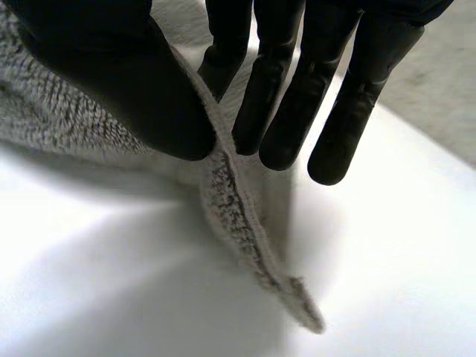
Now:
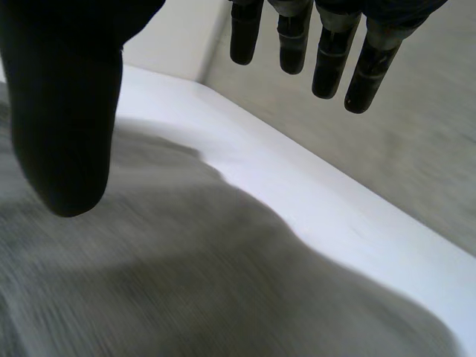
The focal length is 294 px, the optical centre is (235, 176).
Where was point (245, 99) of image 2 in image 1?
out of view
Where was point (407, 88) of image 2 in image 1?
out of view
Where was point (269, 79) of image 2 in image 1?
out of view
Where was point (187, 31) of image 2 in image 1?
out of view
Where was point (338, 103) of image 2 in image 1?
out of view
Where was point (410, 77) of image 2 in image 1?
out of view
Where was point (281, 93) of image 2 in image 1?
out of view
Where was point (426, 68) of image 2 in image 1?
out of view
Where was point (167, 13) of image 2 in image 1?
out of view
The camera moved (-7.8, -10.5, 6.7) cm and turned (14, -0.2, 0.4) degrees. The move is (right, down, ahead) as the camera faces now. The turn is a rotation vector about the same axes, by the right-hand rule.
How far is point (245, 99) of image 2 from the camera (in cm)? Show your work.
Match in image 1: out of view, so can't triangulate
Depth ≈ 82.6 cm
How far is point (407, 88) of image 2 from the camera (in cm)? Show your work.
Match in image 1: out of view, so can't triangulate
Depth ≈ 55.8 cm
